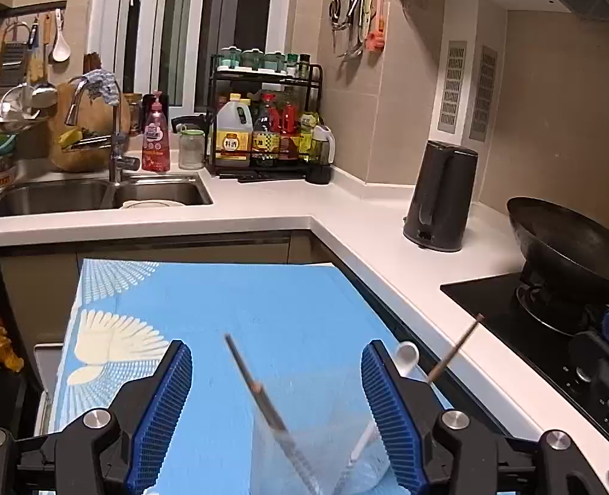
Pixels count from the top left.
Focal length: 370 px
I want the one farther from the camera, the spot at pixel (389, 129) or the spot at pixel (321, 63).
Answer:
spot at pixel (321, 63)
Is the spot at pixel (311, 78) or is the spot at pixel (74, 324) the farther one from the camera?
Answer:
spot at pixel (311, 78)
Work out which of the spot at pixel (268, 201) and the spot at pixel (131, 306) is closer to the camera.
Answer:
spot at pixel (131, 306)
